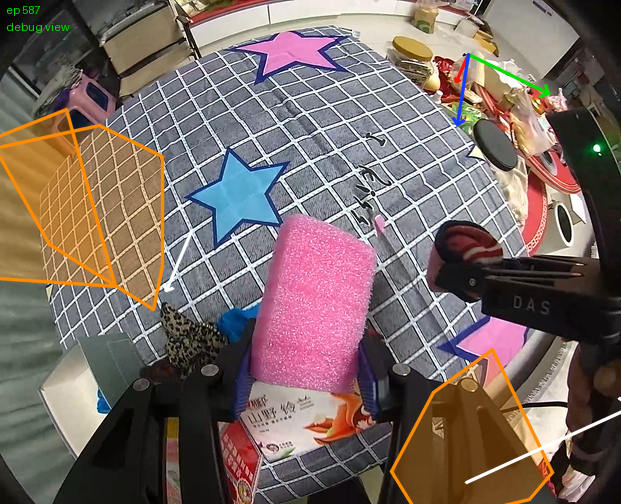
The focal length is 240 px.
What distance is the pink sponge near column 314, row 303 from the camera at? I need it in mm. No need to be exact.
I'd estimate 92 mm.
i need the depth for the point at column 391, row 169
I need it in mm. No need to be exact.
The point at column 391, row 169 sits about 285 mm away.
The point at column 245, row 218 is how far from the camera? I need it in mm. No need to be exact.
Around 275 mm.
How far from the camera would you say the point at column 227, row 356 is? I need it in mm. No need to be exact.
Maybe 84 mm.
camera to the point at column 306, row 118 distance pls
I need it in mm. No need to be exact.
Roughly 292 mm.
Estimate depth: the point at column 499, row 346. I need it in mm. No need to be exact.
Maybe 249 mm.
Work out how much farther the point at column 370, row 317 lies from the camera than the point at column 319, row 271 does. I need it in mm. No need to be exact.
By about 165 mm.
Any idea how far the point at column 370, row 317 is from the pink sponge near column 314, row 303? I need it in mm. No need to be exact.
I get 189 mm.
